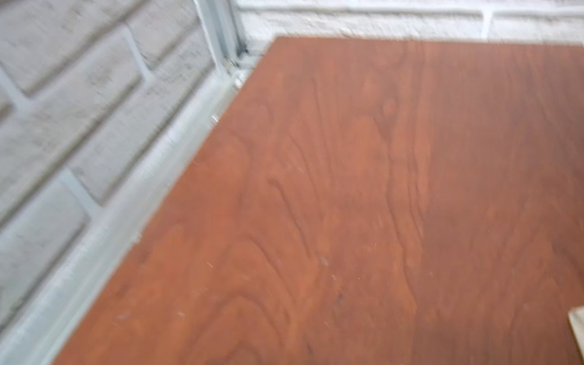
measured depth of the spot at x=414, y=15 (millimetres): 406
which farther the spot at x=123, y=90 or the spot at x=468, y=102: spot at x=123, y=90
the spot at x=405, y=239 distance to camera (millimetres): 218
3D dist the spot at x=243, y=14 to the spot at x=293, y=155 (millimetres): 249
